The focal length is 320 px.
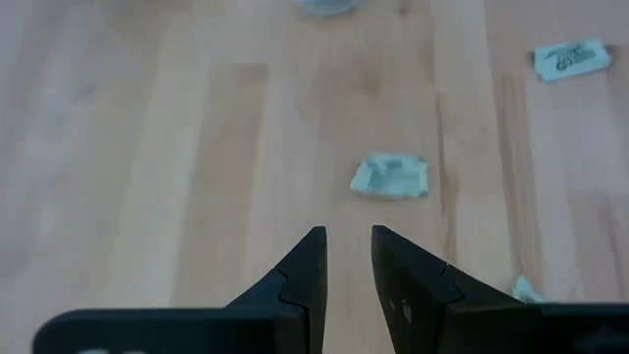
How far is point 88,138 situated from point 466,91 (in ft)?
1.005

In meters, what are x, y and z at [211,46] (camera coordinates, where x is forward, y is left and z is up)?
(0.273, 0.091, 0.115)

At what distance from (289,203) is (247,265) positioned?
5.3 cm

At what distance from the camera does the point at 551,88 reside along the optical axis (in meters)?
0.258

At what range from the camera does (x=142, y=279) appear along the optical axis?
0.727 feet

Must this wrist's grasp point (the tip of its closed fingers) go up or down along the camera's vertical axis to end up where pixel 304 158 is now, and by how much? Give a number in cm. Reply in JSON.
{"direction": "up", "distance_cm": 3.6}

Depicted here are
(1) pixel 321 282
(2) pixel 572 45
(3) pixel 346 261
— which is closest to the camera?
(1) pixel 321 282

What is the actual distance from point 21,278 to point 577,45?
471 millimetres

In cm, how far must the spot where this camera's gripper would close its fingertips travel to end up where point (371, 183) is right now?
13.1

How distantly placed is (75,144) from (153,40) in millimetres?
109

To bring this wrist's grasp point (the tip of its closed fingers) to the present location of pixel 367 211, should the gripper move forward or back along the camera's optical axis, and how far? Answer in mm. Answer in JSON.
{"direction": "forward", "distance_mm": 123}

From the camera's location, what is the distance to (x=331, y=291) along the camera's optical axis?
21.8 centimetres

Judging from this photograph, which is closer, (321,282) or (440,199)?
(321,282)

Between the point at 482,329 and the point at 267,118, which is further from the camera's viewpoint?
the point at 267,118

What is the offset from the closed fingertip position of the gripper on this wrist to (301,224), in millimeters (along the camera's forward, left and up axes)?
(121, 22, -13)

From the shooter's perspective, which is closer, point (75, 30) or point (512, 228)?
point (512, 228)

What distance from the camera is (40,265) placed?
0.225 metres

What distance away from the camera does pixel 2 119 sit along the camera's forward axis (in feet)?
0.845

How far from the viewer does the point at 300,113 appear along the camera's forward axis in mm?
255

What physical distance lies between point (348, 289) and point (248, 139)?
13.5cm

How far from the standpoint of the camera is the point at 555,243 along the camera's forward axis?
8.81 inches

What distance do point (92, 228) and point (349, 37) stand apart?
0.253m

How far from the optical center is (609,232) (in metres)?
0.225

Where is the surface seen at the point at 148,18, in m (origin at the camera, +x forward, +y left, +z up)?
(0.283, 0.151, 0.146)

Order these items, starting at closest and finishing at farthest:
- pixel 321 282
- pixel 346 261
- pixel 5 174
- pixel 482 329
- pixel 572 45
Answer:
pixel 482 329
pixel 321 282
pixel 346 261
pixel 5 174
pixel 572 45

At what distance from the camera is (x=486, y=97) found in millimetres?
256

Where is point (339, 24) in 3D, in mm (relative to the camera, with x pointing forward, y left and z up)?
(278, -20, 137)
